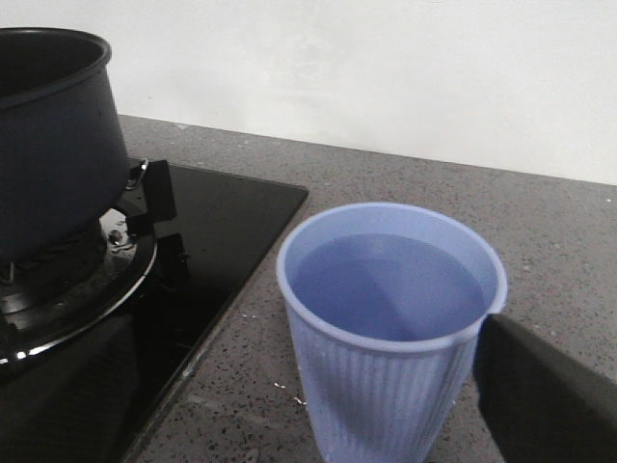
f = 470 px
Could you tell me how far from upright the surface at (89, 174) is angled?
1°

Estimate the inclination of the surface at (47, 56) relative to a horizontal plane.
78°

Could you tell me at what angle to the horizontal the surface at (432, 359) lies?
82°

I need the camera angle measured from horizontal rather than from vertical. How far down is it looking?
36°

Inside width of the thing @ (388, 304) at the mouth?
79 millimeters

